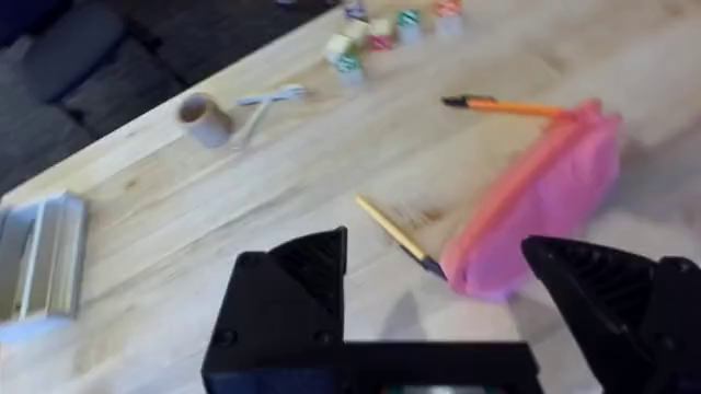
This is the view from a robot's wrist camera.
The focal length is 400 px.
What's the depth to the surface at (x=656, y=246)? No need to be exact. 16 in
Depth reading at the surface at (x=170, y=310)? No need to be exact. 20 in
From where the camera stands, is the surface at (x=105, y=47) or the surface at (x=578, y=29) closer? The surface at (x=578, y=29)
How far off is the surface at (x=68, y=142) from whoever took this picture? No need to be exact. 81 in
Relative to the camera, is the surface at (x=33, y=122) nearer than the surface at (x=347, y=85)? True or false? False
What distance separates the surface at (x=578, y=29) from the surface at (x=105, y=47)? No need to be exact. 61 in
